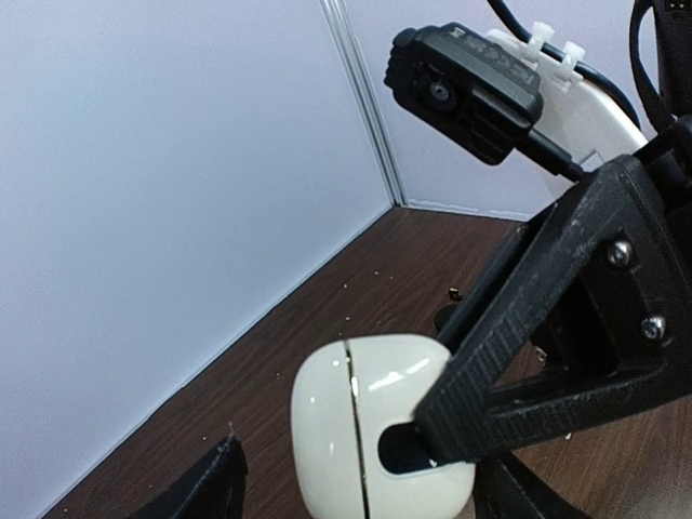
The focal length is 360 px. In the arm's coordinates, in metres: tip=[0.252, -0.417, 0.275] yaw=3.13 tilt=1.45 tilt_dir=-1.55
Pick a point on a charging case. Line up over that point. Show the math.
Charging case: at (357, 422)
Where the gripper would land: (359, 459)
Error right in the image ≈ 0.007 m
Error up in the image ≈ -0.005 m, ignoring height (the point only appears above the landing spot because of the viewpoint)
Image right, in the arm's axes = (cos(yaw), sin(yaw)) = (cos(3.13), sin(3.13)) = (-1.000, 0.012)
Image up, in the arm's axes = (-sin(yaw), cos(yaw)) = (-0.012, -1.000)
Move = error right × image right + error up × image up = 0.007 × (-1.000, 0.012) + (-0.005) × (-0.012, -1.000) = (-0.007, 0.005) m
Goal = tip + move = (0.252, -0.417) + (-0.007, 0.005) = (0.245, -0.412) m
Length of the move = √((-0.007)² + 0.005²) = 0.009 m
Lined up before the move (within 0.02 m)? 0.009 < 0.02, so yes
